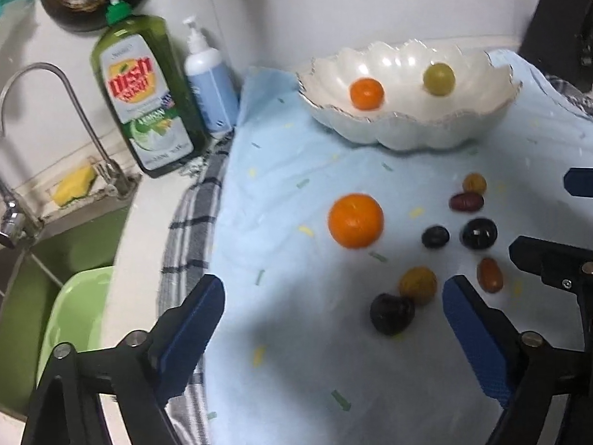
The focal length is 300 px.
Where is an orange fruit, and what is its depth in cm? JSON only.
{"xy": [356, 217], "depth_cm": 22.3}
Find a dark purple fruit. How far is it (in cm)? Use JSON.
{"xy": [391, 314], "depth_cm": 17.3}
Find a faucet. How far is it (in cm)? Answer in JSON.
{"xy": [119, 184], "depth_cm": 37.3}
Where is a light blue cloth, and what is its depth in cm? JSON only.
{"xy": [294, 355], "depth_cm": 17.5}
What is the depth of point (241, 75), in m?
0.434
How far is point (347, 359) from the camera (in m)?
0.168
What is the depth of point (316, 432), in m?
0.134
